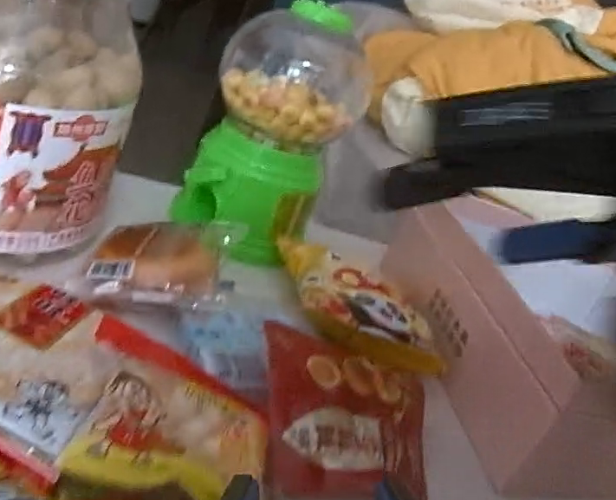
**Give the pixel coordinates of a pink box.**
(496,368)

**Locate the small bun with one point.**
(158,264)

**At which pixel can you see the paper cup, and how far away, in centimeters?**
I can't find the paper cup in this picture.

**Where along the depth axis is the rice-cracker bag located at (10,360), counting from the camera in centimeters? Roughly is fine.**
Seen from the camera, the rice-cracker bag located at (10,360) lies at a depth of 19 cm.

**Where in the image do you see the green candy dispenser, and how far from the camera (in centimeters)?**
(279,126), 34 cm

